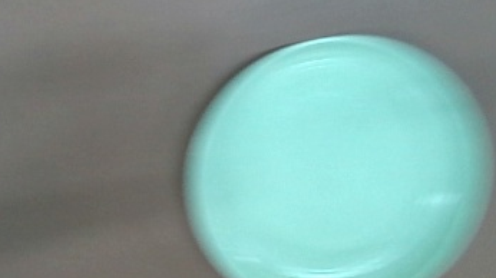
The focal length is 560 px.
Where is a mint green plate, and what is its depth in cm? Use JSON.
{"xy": [337, 175], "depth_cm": 39.6}
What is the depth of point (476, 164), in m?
0.374
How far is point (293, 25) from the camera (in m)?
0.380
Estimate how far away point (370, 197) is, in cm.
39.8
